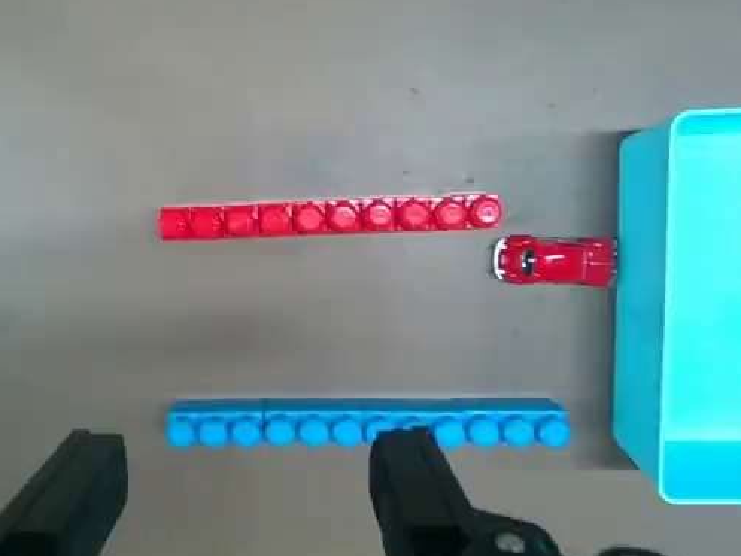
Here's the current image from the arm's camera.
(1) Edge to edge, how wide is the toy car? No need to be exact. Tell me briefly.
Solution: Close to 4 cm.
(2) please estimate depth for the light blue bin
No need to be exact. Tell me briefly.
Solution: 50 cm, roughly.
